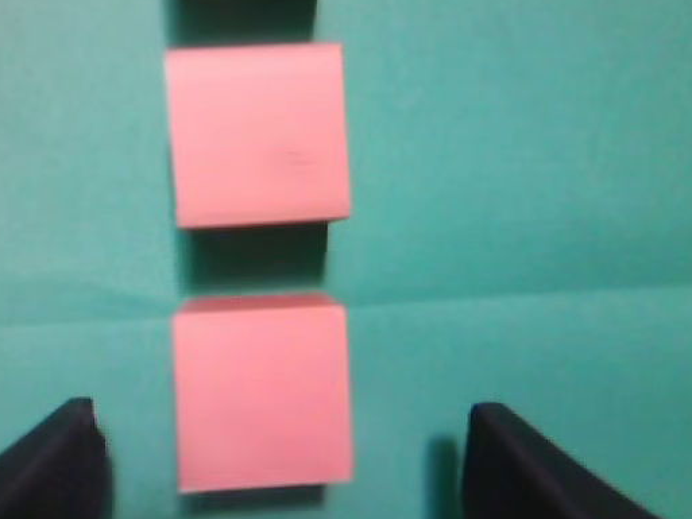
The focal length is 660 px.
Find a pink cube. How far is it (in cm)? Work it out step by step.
Location: (259, 361)
Endpoints: (177, 396), (349, 388)
Size in the image = √((349 − 177)² + (396 − 388)²) = 172 px
True size ≈ 2.9 cm
Distance = focal length × true size ÷ size in the image = 660 × 2.9 ÷ 172 = 11.1 cm
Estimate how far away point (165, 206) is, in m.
0.141
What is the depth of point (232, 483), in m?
0.113
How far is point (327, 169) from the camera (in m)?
0.114
